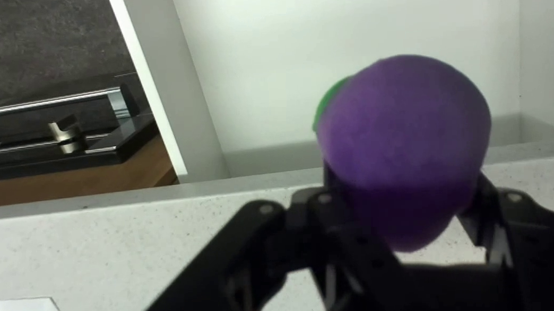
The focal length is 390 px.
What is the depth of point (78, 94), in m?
0.66
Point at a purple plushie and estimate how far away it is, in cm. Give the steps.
Location: (403, 123)
Edge pixels: (344, 83), (469, 201)
Size in pixels = √((469 − 344)² + (201 − 83)²) = 172 px
Real size ≈ 6.0 cm
Distance from the camera = focal length × real size / size in pixels = 390 × 6.0 / 172 = 13.6 cm
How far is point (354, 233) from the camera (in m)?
0.10
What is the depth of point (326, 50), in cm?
43.8
